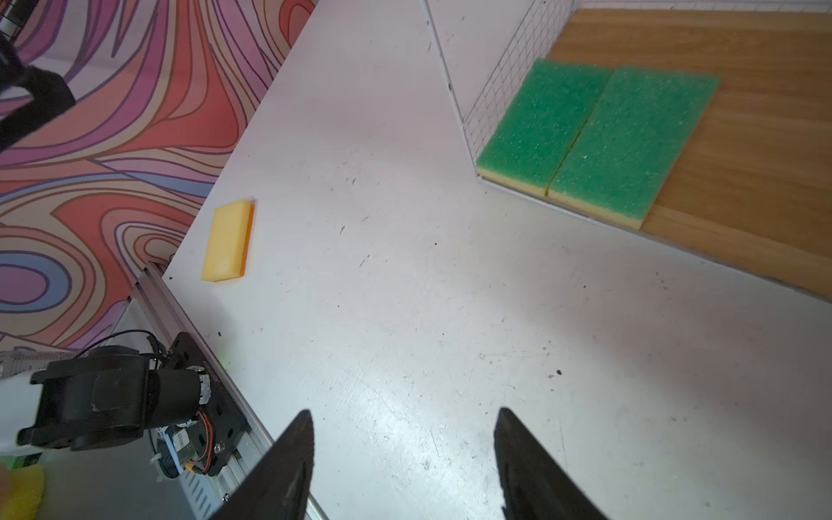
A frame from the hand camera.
| finger alignment to the bottom board @ (x=743, y=203) (meters; use signs: + is right and up) | (+0.24, +0.03) |
| the bottom board @ (x=743, y=203) distance from lens (meters) | 0.20 |
